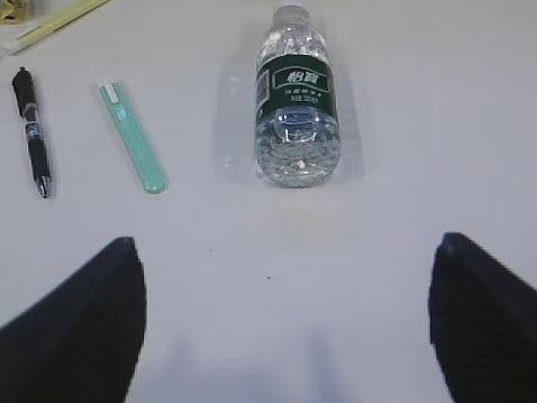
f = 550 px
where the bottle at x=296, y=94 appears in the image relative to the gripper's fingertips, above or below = above
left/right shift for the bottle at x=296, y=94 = right: 0.013 meters
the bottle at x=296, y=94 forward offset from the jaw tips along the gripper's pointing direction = 0.259 meters
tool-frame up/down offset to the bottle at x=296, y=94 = down: 0.058 meters
